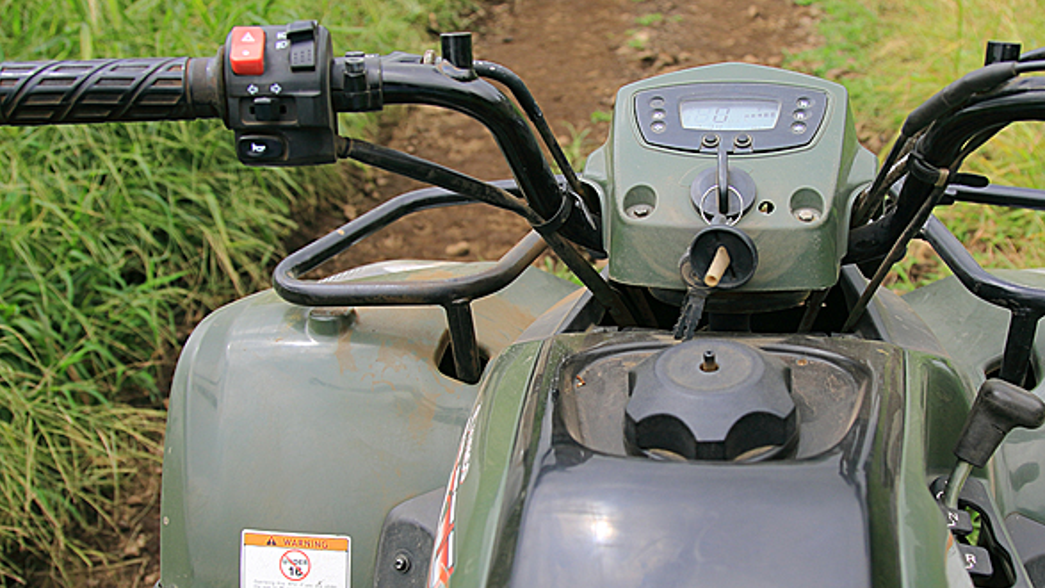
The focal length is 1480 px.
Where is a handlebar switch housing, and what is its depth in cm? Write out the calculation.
Position in the image: (282, 95)
Endpoints: (276, 27), (285, 164)
Span in the image = sqrt((285 - 276)^2 + (164 - 27)^2) = 137 px
Actual span: about 6.8 cm
Depth = focal length * actual span / span in the image = 1480 * 6.8 / 137 = 73.5 cm
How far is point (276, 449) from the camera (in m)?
0.875
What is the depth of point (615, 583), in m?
0.586
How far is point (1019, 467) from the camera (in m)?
0.847
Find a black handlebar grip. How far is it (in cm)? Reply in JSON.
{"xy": [91, 91], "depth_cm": 75.2}
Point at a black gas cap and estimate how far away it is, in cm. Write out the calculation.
Position in the image: (711, 403)
Endpoints: (629, 403), (794, 403)
Span in the image = 794 - 629 = 165 px
Actual span: about 7.0 cm
Depth = focal length * actual span / span in the image = 1480 * 7.0 / 165 = 62.8 cm
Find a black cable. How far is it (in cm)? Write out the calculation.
Position in the image: (435, 177)
Endpoints: (339, 141), (543, 220)
Span in the image = sqrt((543 - 339)^2 + (220 - 141)^2) = 219 px
Actual span: about 11.7 cm
Depth = focal length * actual span / span in the image = 1480 * 11.7 / 219 = 79.1 cm
